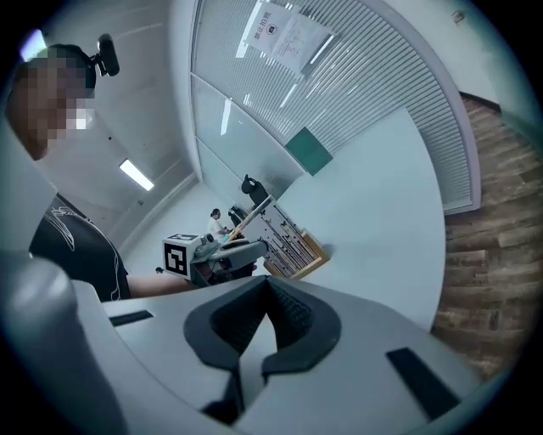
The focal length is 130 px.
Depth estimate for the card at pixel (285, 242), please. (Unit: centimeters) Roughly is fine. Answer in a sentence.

In camera coordinates, the card at pixel (285, 242) has a depth of 23 centimeters.

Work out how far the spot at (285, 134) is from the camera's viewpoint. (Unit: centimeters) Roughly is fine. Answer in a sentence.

From the lens, the spot at (285, 134) is about 93 centimeters away.

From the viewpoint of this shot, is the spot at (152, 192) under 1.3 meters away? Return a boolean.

False

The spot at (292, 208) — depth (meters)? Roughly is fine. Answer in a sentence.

The spot at (292, 208) appears at a camera distance of 0.62 meters.

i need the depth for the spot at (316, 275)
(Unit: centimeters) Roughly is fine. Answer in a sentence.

The distance from the camera to the spot at (316, 275) is 20 centimeters.

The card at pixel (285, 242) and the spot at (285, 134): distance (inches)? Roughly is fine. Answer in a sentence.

A string stretched from the card at pixel (285, 242) to the spot at (285, 134) would measure 39 inches.

